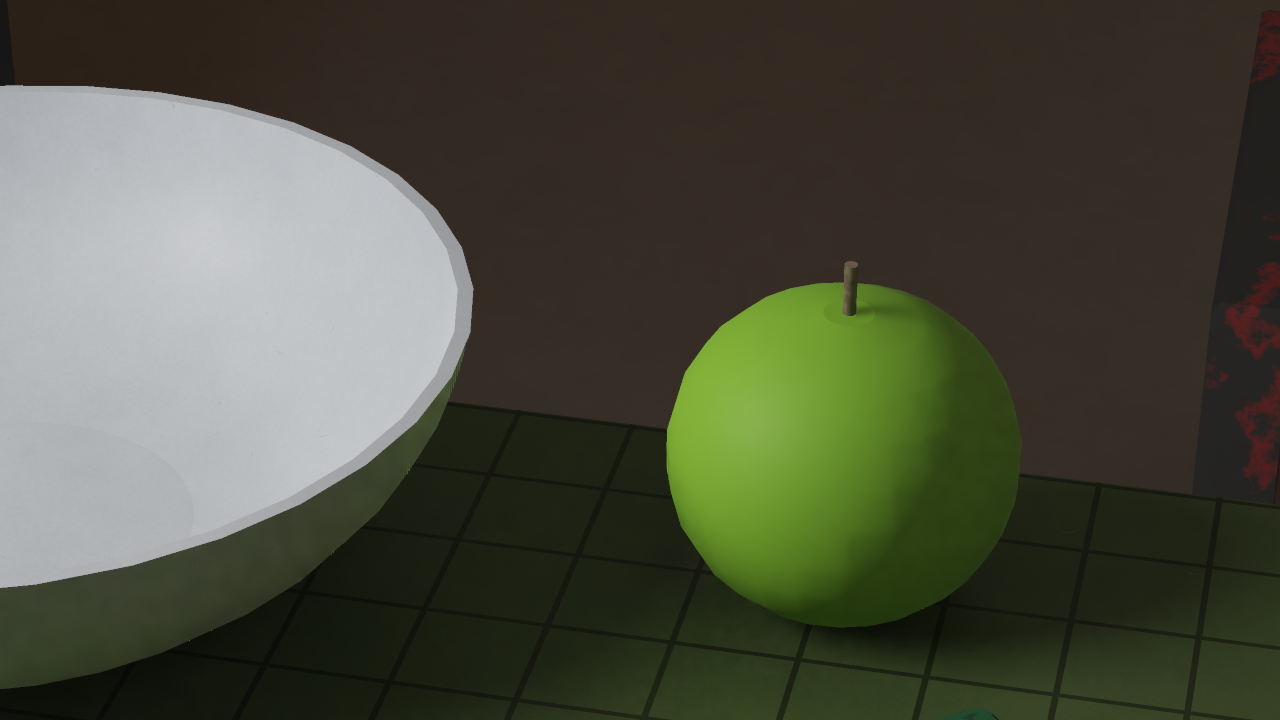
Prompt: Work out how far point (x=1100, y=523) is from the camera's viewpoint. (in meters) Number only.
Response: 0.69

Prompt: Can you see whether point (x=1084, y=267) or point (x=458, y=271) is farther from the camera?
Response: point (x=1084, y=267)

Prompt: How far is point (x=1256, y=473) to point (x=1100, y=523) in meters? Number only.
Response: 1.13

